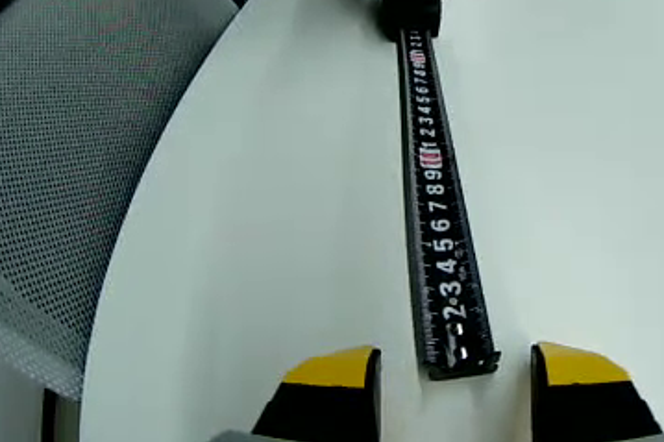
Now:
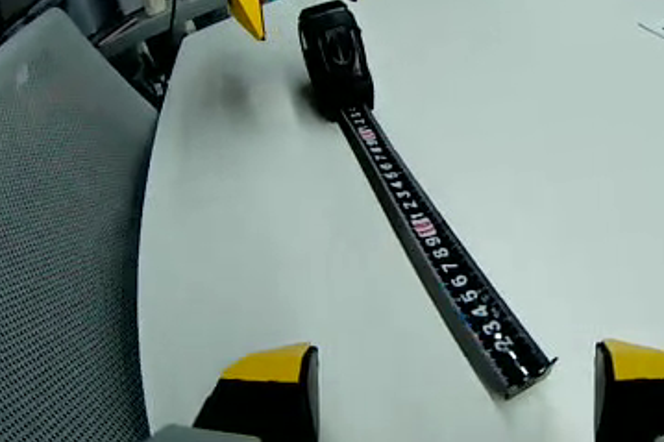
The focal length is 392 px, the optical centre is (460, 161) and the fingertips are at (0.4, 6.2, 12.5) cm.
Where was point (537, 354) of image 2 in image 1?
[485, 340]
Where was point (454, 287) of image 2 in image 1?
[430, 230]
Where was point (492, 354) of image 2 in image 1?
[435, 318]
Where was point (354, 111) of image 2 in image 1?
[414, 34]
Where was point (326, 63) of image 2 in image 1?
out of view
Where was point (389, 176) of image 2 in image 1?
[420, 100]
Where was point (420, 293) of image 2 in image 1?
[397, 227]
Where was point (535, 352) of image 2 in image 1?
[484, 336]
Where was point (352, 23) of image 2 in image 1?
out of view
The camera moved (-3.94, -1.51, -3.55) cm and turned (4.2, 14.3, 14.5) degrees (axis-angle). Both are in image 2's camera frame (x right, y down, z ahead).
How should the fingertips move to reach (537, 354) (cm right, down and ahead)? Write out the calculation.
In image 1: (485, 340)
Lens distortion: large, but it mostly cancels out here
With the camera's turn undone = (485, 340) rotated by (-4.2, -14.3, -14.5) degrees = (436, 376)
Shift in x = 436 − 537 = -101 px
Pixels from centre = 436 − 460 = -24 px
Depth = (focal length × move right − pixels from centre × move ahead) ÷ shift = (392 × (-3.94) − (-24) × (-3.55)) ÷ (-101) = (-1544.48 − 85.2) ÷ (-101) = -1629.68 ÷ (-101) = 16.1 cm
Right of the camera ≈ 3.5 cm
Down from the camera ≈ 8.8 cm
From the fingertips = (right, down, depth) − fingertips = (3.5, 8.8, 16.1) − (0.4, 6.2, 12.5) = (3.1, 2.6, 3.6) cm
If I closed now, would that point be between the fingertips? no
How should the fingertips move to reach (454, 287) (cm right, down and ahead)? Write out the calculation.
In image 1: (430, 230)
Lens distortion: small
With the camera's turn undone = (430, 230) rotated by (-4.2, -14.3, -14.5) degrees = (351, 282)
Shift in x = 351 − 454 = -103 px
Pixels from centre = 351 − 460 = -109 px
Depth = (focal length × move right − pixels from centre × move ahead) ÷ shift = (392 × (-3.94) − (-109) × (-3.55)) ÷ (-103) = (-1544.48 − 386.95) ÷ (-103) = -1931.43 ÷ (-103) = 18.8 cm
Right of the camera ≈ -0.3 cm
Down from the camera ≈ 6.2 cm
From the fingertips = (right, down, depth) − fingertips = (-0.3, 6.2, 18.8) − (0.4, 6.2, 12.5) = (-0.7, 0.0, 6.3) cm
If I closed now, would that point be between the fingertips? no
